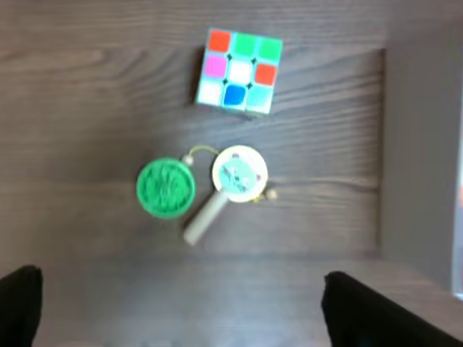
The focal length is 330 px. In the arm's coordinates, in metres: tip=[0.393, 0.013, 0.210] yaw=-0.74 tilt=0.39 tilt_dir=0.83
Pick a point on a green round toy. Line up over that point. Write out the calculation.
Green round toy: pixel (166, 181)
Spot straight below the gripper: (184, 189)
Offset right in the image: about -0.015 m
Offset up in the image: about 0.008 m
Image right, in the arm's axes = (cos(yaw), sin(yaw)) = (cos(-0.74), sin(-0.74)) = (0.738, -0.674)
Image up, in the arm's axes = (-sin(yaw), cos(yaw)) = (0.674, 0.738)
Move = offset right * image right + offset up * image up = -0.015 * (0.738, -0.674) + 0.008 * (0.674, 0.738) = (-0.006, 0.016) m
Target = tip + move = (0.393, 0.013) + (-0.006, 0.016) = (0.387, 0.029) m
Length of the move = sqrt((-0.006)^2 + 0.016^2) = 0.017 m
Lined up before the move (within 0.02 m)? 0.017 < 0.02, so yes
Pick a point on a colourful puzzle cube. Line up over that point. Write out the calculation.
Colourful puzzle cube: pixel (242, 54)
Spot straight below the gripper: (184, 189)
Offset right in the image: about 0.042 m
Offset up in the image: about 0.106 m
Image right, in the arm's axes = (cos(yaw), sin(yaw)) = (cos(-0.74), sin(-0.74)) = (0.738, -0.674)
Image up, in the arm's axes = (-sin(yaw), cos(yaw)) = (0.674, 0.738)
Move = offset right * image right + offset up * image up = 0.042 * (0.738, -0.674) + 0.106 * (0.674, 0.738) = (0.102, 0.050) m
Target = tip + move = (0.393, 0.013) + (0.102, 0.050) = (0.495, 0.063) m
Length of the move = sqrt(0.102^2 + 0.050^2) = 0.114 m
Lined up before the move (within 0.02 m)? 0.114 >= 0.02, so no
